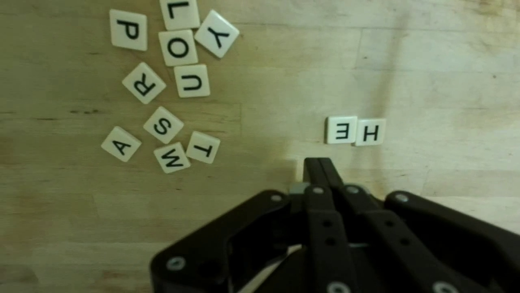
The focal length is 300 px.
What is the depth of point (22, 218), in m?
0.222
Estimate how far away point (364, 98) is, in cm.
18.8
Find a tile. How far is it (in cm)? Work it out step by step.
Pixel: (217, 33)
Edges: (202, 23), (231, 45)
Size in pixels = √((231 − 202)² + (45 − 23)²) = 36 px
True size ≈ 1.9 cm
Distance = focal length × true size / size in pixels = 300 × 1.9 / 36 = 15.8 cm
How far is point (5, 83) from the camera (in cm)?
17.6
